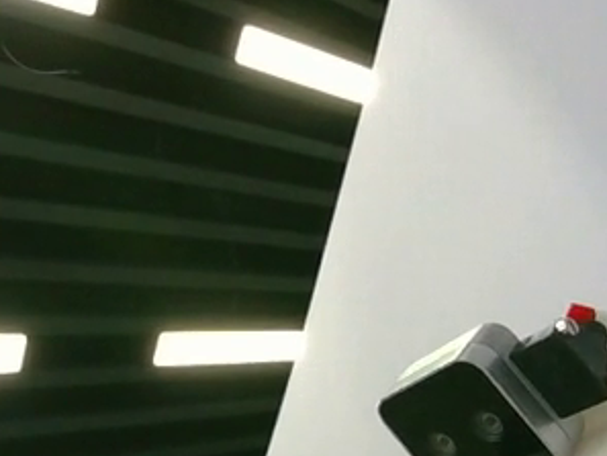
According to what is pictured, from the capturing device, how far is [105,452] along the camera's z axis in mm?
2944

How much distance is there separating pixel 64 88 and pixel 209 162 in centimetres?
67.5

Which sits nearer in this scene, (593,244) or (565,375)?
(565,375)

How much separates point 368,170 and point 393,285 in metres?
0.114

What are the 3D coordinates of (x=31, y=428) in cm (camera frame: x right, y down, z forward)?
(-96.3, 71.2, 271.9)

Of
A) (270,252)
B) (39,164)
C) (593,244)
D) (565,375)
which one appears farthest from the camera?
(270,252)

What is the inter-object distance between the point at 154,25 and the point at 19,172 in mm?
683

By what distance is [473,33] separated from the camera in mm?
753

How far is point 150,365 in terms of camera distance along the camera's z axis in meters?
3.041

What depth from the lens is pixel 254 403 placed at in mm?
3422

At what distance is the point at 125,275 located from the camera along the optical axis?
287.1 cm

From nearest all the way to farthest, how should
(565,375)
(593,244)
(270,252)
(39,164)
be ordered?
(565,375), (593,244), (39,164), (270,252)

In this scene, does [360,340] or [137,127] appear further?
[137,127]

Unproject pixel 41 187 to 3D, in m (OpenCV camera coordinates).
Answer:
(-0.855, -0.138, 2.563)

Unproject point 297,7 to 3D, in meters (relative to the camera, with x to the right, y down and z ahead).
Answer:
(-0.033, -0.811, 3.076)

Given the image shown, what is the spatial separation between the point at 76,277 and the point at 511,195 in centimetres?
222.4

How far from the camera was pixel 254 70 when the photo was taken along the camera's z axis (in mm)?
3020

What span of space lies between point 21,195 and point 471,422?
2492mm

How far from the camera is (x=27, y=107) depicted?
2457mm

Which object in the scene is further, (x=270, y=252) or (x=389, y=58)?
(x=270, y=252)

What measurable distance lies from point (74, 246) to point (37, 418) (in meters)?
0.643

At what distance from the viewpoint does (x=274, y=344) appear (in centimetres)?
342.8

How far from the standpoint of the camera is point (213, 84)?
2937 mm
